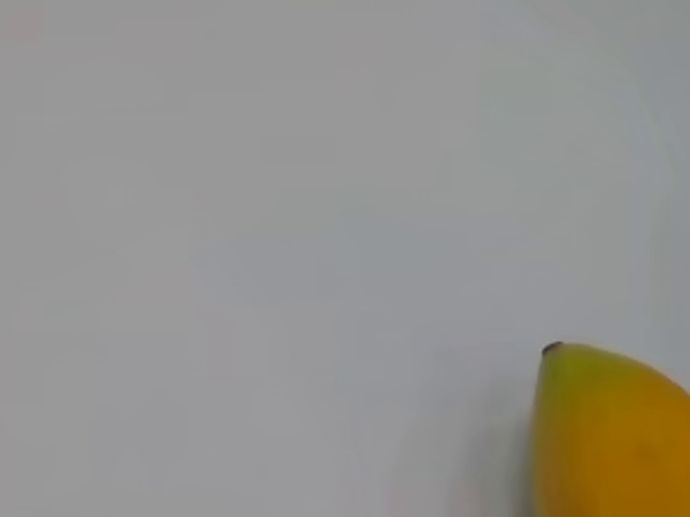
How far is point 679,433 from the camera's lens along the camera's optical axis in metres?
0.24

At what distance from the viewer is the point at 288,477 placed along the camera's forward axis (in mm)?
274

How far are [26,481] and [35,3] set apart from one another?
6.74 inches

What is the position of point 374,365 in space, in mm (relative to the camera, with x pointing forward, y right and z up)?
(298, 6, -23)

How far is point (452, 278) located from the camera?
321mm

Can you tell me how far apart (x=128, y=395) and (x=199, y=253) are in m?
0.04

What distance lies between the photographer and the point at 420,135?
362mm

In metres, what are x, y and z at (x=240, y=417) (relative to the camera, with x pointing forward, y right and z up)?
(0.285, -0.021, -0.032)

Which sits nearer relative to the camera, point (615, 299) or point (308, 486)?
point (308, 486)

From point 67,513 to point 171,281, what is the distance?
0.213 ft

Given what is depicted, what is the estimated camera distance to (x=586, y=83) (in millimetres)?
389

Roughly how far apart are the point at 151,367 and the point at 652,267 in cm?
12.1

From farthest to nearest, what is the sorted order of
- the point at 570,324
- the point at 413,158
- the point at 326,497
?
1. the point at 413,158
2. the point at 570,324
3. the point at 326,497

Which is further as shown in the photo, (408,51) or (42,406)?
(408,51)

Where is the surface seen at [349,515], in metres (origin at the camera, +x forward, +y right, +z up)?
(0.268, 0.001, -0.049)

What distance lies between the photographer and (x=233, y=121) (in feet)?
1.18

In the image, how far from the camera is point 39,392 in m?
0.29

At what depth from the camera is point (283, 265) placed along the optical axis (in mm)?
320

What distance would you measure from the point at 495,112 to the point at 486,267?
0.212 ft

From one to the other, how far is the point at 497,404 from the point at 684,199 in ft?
0.30

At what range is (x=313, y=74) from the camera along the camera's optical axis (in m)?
0.38

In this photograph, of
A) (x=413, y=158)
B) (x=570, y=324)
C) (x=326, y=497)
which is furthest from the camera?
(x=413, y=158)
